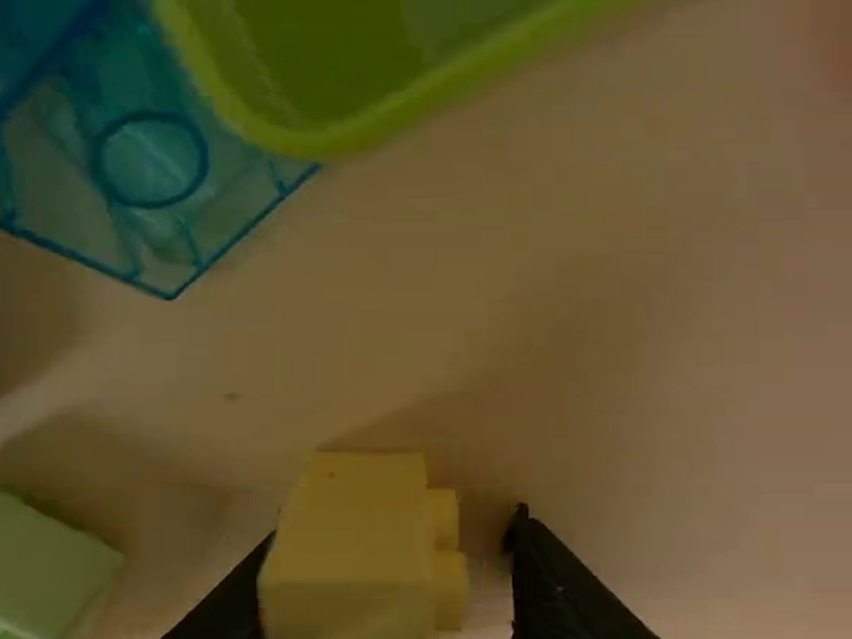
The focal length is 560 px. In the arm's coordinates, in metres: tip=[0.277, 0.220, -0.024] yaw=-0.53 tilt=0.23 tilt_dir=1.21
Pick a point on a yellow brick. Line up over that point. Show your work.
Yellow brick: pixel (350, 569)
Where the gripper would land: (407, 543)
Offset right in the image ≈ -0.005 m
Offset up in the image ≈ 0.017 m, ignoring height (the point only appears below the landing spot because of the viewpoint)
Image right, in the arm's axes = (cos(yaw), sin(yaw)) = (cos(-0.53), sin(-0.53)) = (0.863, -0.506)
Image up, in the arm's axes = (-sin(yaw), cos(yaw)) = (0.506, 0.863)
Move = offset right × image right + offset up × image up = -0.005 × (0.863, -0.506) + 0.017 × (0.506, 0.863) = (0.004, 0.017) m
Target = tip + move = (0.277, 0.220) + (0.004, 0.017) = (0.281, 0.237) m
Distance to move = √(0.004² + 0.017²) = 0.017 m
Already lined up (within 0.02 m)? 0.017 < 0.02, so yes
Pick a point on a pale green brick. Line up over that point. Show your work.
Pale green brick: pixel (17, 569)
Where the gripper would land: (407, 543)
Offset right in the image ≈ -0.058 m
Offset up in the image ≈ 0.004 m
Image right, in the arm's axes = (cos(yaw), sin(yaw)) = (cos(-0.53), sin(-0.53)) = (0.863, -0.506)
Image up, in the arm's axes = (-sin(yaw), cos(yaw)) = (0.506, 0.863)
Move = offset right × image right + offset up × image up = -0.058 × (0.863, -0.506) + 0.004 × (0.506, 0.863) = (-0.048, 0.033) m
Target = tip + move = (0.277, 0.220) + (-0.048, 0.033) = (0.229, 0.253) m
Distance to move = √((-0.048)² + 0.033²) = 0.058 m
Already lined up (within 0.02 m)? 0.058 ≥ 0.02, so no
